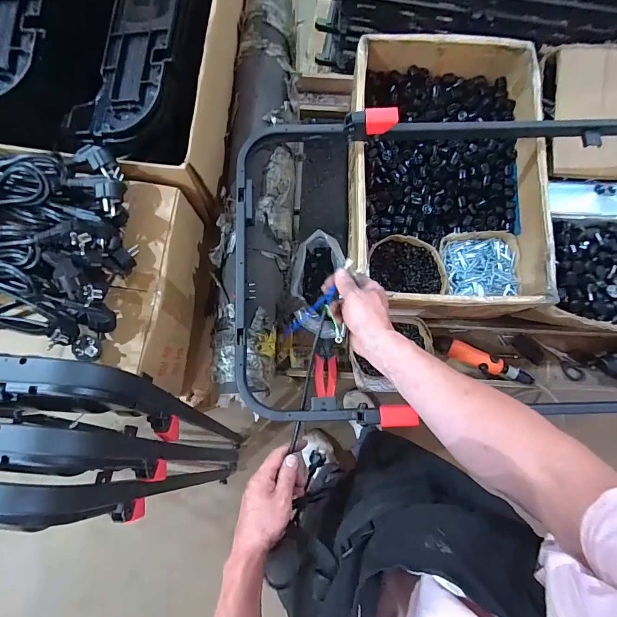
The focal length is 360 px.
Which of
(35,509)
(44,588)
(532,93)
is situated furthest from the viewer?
(44,588)

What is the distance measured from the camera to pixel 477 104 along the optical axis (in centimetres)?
78.9

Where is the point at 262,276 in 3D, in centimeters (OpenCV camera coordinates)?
(-7.8, -5.3, 61.8)

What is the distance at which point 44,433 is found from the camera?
0.423 m

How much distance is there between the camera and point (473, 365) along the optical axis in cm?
77.9

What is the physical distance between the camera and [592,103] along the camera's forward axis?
0.786 metres

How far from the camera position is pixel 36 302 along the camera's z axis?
1.700ft

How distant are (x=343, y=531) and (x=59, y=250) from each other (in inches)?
21.38

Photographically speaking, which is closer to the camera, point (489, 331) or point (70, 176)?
point (70, 176)

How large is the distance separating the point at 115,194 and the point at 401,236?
517 millimetres

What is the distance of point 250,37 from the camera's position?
0.695m

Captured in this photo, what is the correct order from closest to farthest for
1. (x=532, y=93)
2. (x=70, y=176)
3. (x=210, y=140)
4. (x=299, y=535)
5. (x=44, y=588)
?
(x=70, y=176) < (x=299, y=535) < (x=210, y=140) < (x=532, y=93) < (x=44, y=588)

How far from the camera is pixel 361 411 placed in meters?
0.527

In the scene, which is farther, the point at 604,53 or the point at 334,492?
the point at 604,53

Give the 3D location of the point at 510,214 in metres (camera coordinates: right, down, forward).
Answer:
(0.419, -0.195, 0.759)

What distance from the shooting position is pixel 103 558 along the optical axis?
127.6 cm

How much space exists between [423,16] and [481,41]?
0.985 m

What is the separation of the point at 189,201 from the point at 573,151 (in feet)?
2.512

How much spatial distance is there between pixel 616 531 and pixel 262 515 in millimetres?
383

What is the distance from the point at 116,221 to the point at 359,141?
43.3 centimetres

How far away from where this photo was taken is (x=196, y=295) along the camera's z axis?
703 mm

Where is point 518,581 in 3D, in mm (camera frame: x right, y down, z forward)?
(165, 215, 287)

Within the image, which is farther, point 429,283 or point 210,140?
point 429,283
